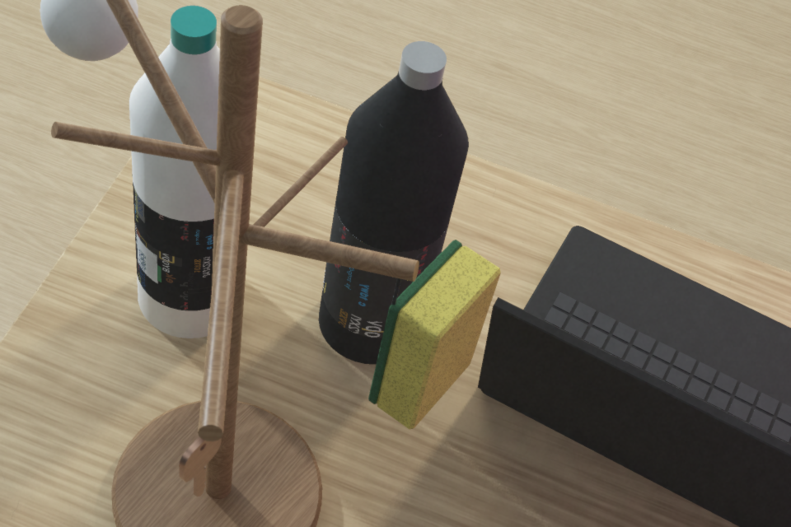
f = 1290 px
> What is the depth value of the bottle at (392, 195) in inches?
Approximately 35.5 inches.
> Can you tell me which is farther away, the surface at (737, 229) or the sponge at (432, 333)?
The surface at (737, 229).
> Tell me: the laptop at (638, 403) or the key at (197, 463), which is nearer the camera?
The key.
